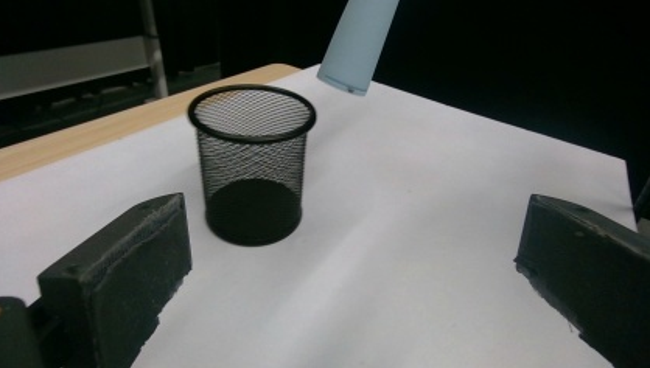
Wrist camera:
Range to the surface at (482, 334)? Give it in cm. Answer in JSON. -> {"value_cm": 23.2}
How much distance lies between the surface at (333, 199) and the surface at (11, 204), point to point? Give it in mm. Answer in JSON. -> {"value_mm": 269}
